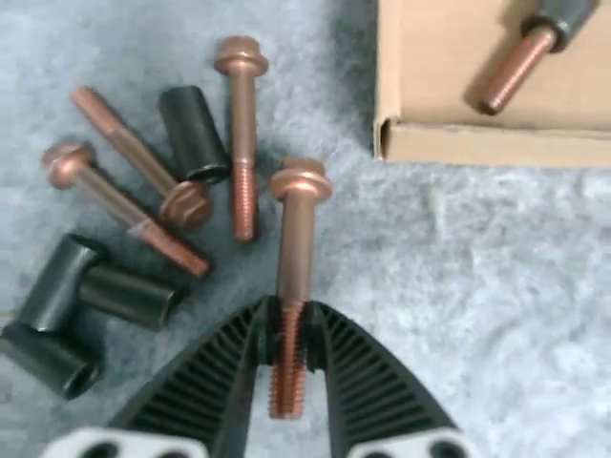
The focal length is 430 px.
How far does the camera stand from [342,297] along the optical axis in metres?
0.15

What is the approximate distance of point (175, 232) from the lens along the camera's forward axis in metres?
0.16

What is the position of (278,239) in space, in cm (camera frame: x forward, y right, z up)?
(15.7, -1.4, -0.3)

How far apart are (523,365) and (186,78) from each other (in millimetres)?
159

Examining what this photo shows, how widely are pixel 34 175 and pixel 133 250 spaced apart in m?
0.05

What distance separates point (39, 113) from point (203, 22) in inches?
2.96

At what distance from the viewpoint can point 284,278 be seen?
0.13 meters

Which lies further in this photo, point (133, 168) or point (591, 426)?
point (133, 168)

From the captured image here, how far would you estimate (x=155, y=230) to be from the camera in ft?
0.51

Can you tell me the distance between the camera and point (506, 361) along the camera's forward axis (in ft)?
0.47

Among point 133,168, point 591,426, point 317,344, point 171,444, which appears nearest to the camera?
point 171,444

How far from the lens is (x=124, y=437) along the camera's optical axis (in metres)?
0.07

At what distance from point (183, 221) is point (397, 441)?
10.5cm

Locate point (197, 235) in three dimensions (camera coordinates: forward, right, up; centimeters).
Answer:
(16.1, -4.5, -0.2)

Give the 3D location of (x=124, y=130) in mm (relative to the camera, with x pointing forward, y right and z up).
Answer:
(161, -71, 37)

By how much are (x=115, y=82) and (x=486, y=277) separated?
0.16 m

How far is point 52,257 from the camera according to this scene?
0.15m

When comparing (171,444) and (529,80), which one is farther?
(529,80)

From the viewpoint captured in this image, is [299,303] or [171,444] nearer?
[171,444]

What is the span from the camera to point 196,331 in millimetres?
158

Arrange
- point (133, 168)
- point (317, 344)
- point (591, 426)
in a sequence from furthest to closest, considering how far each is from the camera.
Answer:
1. point (133, 168)
2. point (591, 426)
3. point (317, 344)

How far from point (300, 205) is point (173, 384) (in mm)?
66

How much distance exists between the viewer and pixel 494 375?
14.3cm
